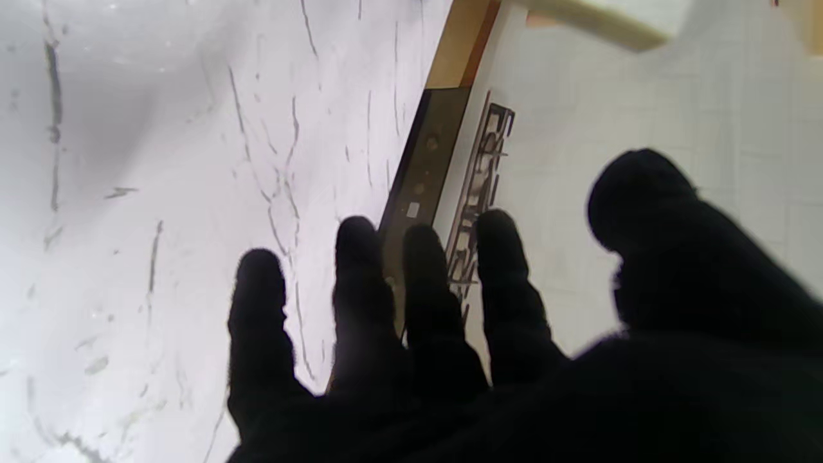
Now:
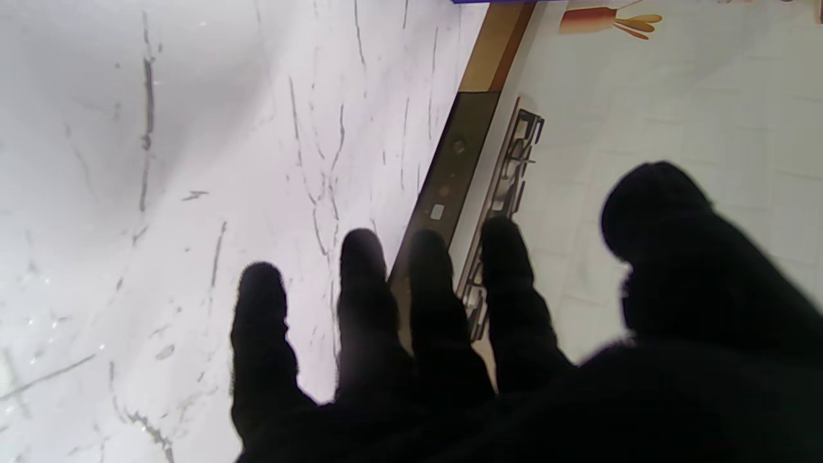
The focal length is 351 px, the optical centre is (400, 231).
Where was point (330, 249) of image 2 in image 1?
[291, 249]
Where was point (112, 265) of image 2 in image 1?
[21, 271]
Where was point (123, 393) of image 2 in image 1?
[47, 412]
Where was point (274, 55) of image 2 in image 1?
[210, 43]
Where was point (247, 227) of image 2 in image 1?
[190, 227]
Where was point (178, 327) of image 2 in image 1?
[111, 337]
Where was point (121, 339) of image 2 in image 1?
[39, 352]
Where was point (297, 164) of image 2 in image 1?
[246, 159]
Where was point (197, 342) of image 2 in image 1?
[136, 353]
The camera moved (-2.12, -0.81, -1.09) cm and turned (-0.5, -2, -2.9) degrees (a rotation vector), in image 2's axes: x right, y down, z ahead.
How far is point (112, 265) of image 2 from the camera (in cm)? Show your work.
Same point in image 1: (21, 271)
Lens distortion: too large to triangulate
Estimated depth ≈ 15.8 cm
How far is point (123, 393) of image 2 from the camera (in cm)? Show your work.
Same point in image 1: (47, 412)
Lens distortion: too large to triangulate
Estimated depth ≈ 17.5 cm
